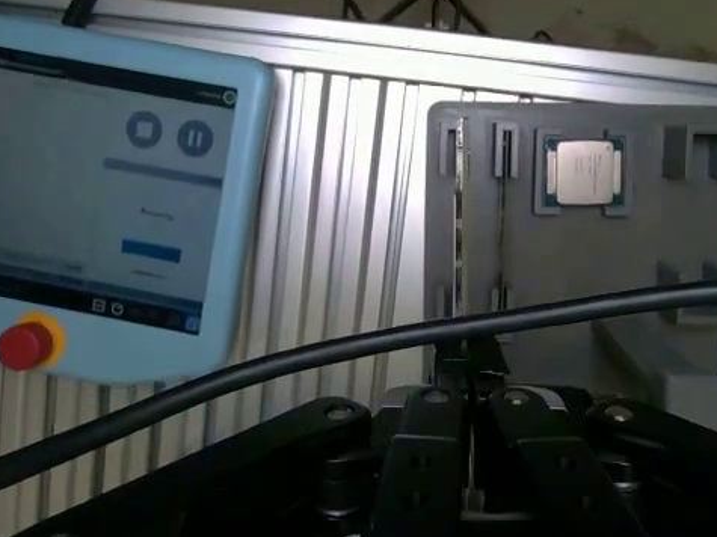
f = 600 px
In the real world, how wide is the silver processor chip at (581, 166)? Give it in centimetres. Approx. 4.9 cm
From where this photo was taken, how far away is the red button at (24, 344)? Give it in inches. Approx. 14.6 in
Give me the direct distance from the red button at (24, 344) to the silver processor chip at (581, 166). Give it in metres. Approx. 0.374 m
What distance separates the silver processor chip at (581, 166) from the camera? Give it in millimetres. Approx. 394 mm
